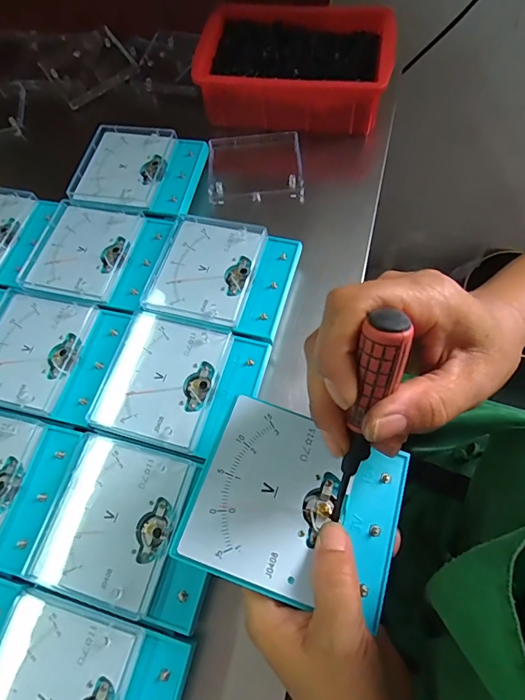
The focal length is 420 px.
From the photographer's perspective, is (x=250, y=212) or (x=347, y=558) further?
(x=250, y=212)

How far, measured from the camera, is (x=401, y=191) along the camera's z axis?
826mm

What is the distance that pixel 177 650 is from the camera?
0.837ft

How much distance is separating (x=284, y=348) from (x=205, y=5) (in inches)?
16.64

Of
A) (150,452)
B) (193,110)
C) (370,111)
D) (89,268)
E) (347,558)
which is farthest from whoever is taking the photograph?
(193,110)

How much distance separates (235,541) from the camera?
223 millimetres

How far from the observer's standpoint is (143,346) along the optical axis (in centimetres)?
33.6

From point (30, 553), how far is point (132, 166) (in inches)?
13.66

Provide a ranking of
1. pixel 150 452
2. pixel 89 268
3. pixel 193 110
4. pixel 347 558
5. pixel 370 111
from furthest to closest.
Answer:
pixel 193 110, pixel 370 111, pixel 89 268, pixel 150 452, pixel 347 558

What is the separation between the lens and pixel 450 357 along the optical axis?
18.0cm

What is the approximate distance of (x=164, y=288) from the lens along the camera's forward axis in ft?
1.165

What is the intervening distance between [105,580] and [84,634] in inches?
1.19

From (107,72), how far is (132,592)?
575mm

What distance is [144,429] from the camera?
30.8cm

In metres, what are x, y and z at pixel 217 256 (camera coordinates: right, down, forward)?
(-0.039, -0.082, 0.368)

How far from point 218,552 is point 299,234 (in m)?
0.307

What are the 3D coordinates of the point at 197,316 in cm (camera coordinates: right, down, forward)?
(-5.3, -2.7, 34.1)

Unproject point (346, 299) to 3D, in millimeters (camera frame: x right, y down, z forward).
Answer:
(31, -19, 158)

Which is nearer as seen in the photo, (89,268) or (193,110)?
(89,268)

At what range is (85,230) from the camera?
1.283ft

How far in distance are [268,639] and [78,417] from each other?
0.200 m

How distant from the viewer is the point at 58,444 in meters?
0.311

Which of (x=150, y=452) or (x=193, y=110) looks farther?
(x=193, y=110)
